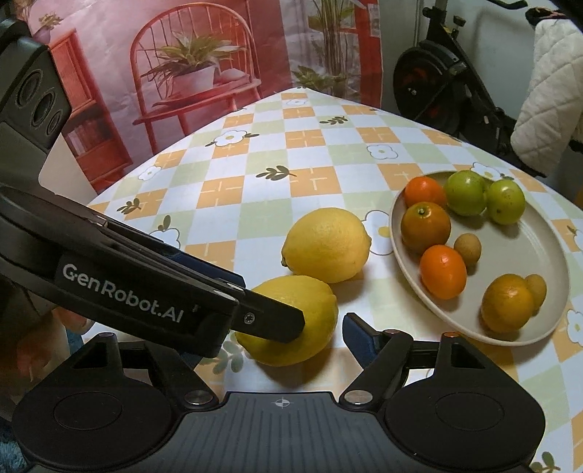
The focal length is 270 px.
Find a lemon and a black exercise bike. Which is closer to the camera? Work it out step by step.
Lemon: at (327, 245), depth ≈ 18.0 cm
Black exercise bike: at (440, 91), depth ≈ 83.6 cm
Compare the depths: 18.0 < 83.6
Closer to the camera: lemon
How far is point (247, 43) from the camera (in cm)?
69.4
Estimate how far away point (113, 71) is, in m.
0.600
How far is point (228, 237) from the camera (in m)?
0.266
